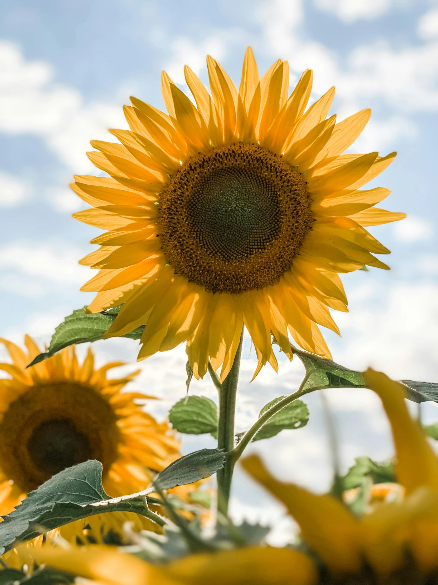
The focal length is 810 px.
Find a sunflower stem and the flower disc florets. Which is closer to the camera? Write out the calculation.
Sunflower stem: pixel (226, 428), depth ≈ 51.9 cm
Flower disc florets: pixel (234, 217), depth ≈ 57.4 cm
Comparison: 51.9 < 57.4
Closer: sunflower stem
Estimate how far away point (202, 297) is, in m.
0.57
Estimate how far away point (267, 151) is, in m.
0.57
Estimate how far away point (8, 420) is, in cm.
75.5
